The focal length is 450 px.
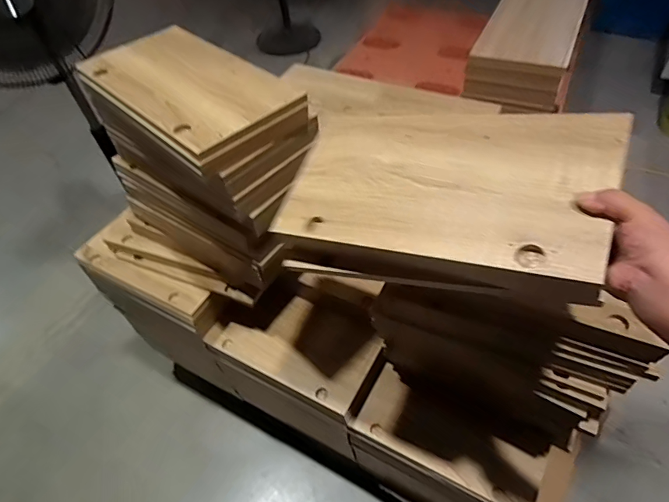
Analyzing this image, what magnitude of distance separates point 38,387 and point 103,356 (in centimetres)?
19.8

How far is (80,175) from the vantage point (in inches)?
88.65

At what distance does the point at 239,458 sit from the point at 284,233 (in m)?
1.001

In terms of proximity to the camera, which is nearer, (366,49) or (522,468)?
(522,468)

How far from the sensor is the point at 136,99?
66.7 cm

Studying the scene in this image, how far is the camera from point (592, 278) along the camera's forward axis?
0.384 m

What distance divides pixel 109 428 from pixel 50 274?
29.95 inches

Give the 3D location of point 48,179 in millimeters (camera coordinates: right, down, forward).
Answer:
(-1359, -342, 2122)

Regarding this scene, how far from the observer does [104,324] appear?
159.0 centimetres

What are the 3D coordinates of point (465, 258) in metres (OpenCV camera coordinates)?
(0.130, 0.007, 0.441)

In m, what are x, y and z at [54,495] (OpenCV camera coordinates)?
(-0.802, 0.700, 1.273)

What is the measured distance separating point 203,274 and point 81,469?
846mm

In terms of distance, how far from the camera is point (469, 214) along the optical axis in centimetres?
46.2

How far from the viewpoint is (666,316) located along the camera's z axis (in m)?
0.366

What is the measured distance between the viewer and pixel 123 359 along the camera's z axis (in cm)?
149.1

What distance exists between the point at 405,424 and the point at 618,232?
0.700 m

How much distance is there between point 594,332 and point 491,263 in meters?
0.267

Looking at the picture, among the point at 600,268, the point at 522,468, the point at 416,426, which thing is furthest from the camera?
the point at 416,426

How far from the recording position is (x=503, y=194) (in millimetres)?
460

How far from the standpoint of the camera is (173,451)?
4.376 feet

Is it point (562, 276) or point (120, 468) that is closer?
point (562, 276)

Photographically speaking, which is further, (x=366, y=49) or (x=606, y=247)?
(x=366, y=49)

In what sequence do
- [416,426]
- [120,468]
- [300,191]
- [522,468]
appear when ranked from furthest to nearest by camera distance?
[120,468]
[416,426]
[522,468]
[300,191]
